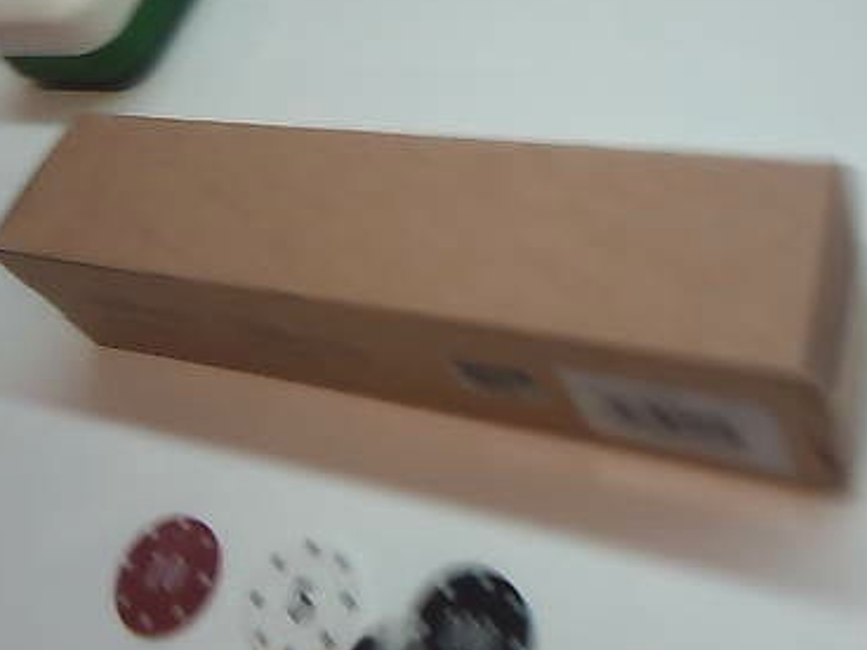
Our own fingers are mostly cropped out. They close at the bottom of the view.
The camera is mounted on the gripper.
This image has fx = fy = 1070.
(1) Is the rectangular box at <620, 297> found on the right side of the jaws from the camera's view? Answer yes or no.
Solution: Yes
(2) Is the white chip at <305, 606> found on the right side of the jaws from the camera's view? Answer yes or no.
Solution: No
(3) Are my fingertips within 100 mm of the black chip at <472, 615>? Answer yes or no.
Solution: No
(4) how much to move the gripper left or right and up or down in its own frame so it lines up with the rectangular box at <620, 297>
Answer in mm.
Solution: Go 40 mm right and 83 mm down.
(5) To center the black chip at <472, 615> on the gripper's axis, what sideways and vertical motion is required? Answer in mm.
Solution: Move 1 mm right and 182 mm down.
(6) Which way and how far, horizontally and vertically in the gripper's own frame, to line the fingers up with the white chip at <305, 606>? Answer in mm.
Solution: Shift 52 mm left and 196 mm down.
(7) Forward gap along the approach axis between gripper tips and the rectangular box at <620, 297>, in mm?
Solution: The rectangular box at <620, 297> is 170 mm ahead.
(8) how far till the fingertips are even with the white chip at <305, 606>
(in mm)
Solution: Looks like 161 mm.
